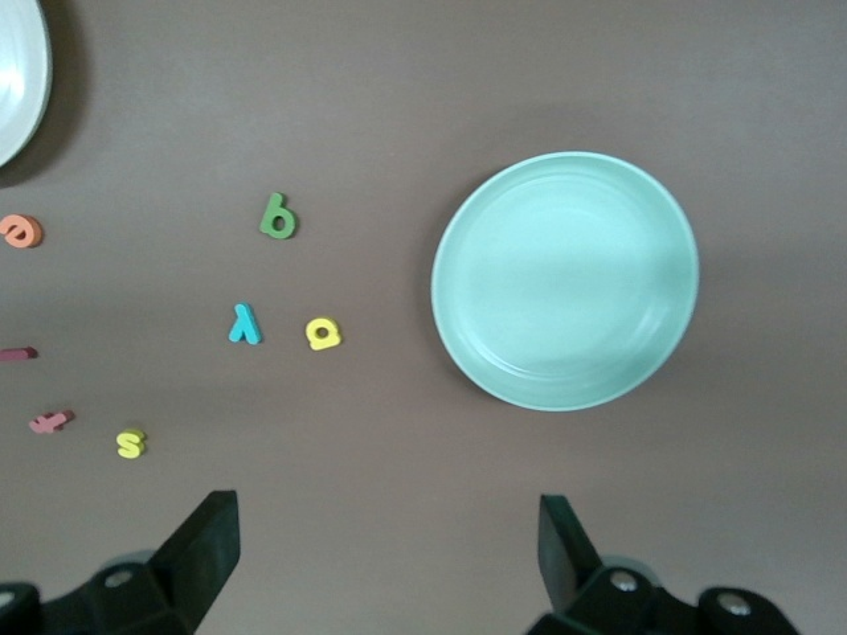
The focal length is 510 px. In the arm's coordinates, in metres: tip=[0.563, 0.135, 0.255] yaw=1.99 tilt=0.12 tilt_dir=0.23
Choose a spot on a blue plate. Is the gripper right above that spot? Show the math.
Blue plate: pixel (565, 267)
Where the gripper would land: (417, 318)
Gap right in the picture ~ 0.117 m
Gap up in the picture ~ 0.041 m
Picture right, in the arm's axes = (cos(yaw), sin(yaw)) = (cos(1.99), sin(1.99)) = (-0.407, 0.913)
Picture up, in the arm's axes = (-sin(yaw), cos(yaw)) = (-0.913, -0.407)
Move = gap right * picture right + gap up * picture up = 0.117 * (-0.407, 0.913) + 0.041 * (-0.913, -0.407) = (-0.085, 0.090) m
New position = tip + move = (0.563, 0.135) + (-0.085, 0.090) = (0.478, 0.225) m
Length of the move = sqrt((-0.085)**2 + 0.090**2) = 0.124 m
Lined up (within 0.02 m)? 0.124 >= 0.02, so no
